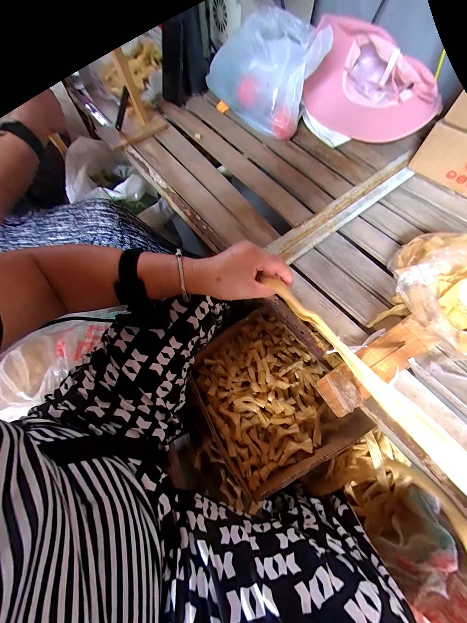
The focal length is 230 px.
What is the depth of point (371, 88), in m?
0.571
